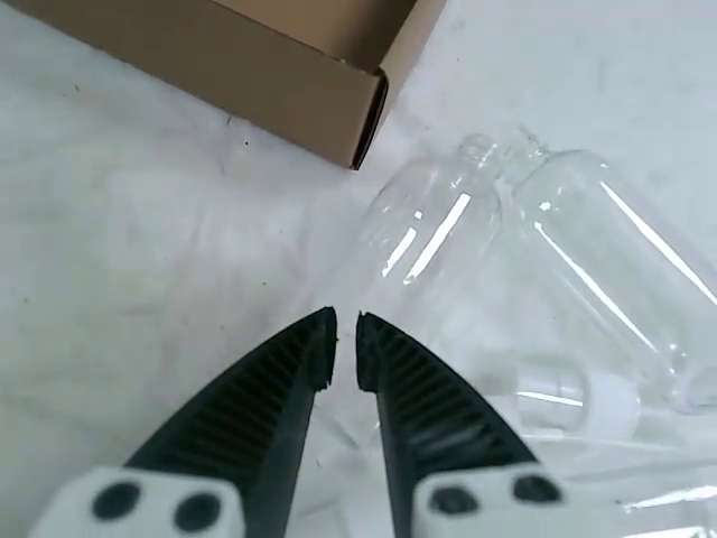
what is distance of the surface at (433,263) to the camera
19.5 cm

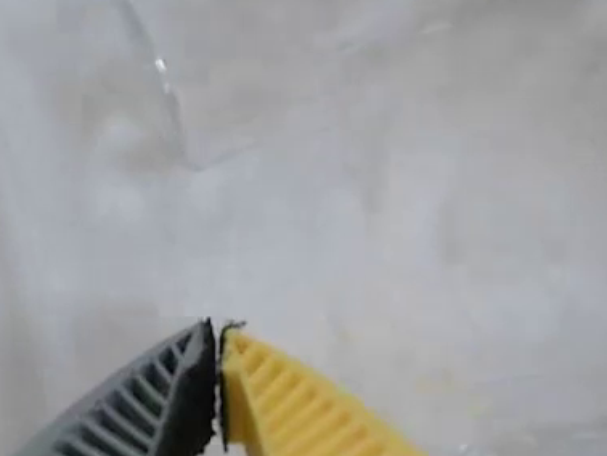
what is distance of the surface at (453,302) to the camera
15.5 cm

